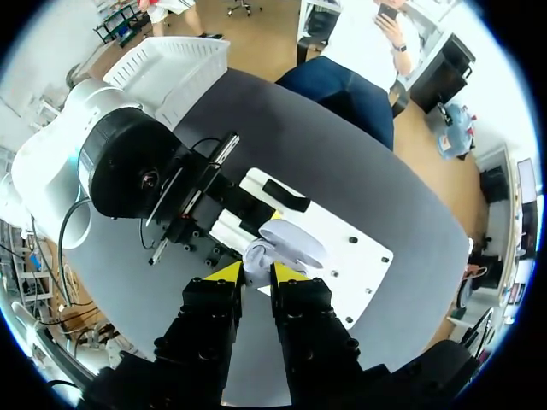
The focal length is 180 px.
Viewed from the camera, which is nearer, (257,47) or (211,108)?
(211,108)

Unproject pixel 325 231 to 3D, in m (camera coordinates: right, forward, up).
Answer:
(0.095, 0.266, -0.049)

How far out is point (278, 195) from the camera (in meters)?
0.254

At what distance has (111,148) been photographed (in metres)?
0.063

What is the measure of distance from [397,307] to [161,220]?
42.4 centimetres

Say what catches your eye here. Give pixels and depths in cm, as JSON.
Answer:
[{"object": "open case", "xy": [296, 242], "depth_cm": 9.9}, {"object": "earbud", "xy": [255, 255], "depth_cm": 11.0}]

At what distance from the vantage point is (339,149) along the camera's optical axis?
29.8cm

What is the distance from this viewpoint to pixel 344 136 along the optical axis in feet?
0.993

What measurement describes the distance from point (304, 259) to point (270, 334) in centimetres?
23.9

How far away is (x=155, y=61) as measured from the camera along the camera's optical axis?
13.86 inches

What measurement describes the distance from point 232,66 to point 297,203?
1576 mm

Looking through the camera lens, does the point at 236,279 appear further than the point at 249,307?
No

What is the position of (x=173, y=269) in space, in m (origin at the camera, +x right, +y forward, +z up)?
(-0.151, 0.262, -0.119)

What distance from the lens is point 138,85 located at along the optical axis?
0.344 m

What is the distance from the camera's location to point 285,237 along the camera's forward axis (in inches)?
4.00

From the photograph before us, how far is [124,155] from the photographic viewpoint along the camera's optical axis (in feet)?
0.241

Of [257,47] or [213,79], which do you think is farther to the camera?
[257,47]

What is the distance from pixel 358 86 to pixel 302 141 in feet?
1.921
